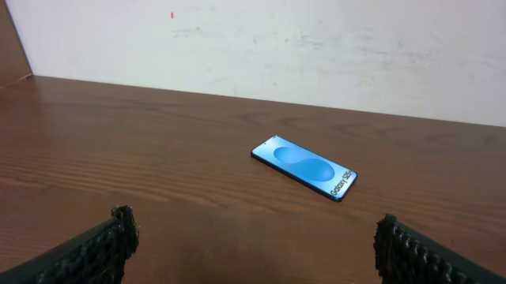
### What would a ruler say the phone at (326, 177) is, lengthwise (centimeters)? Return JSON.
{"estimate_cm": 15.2}

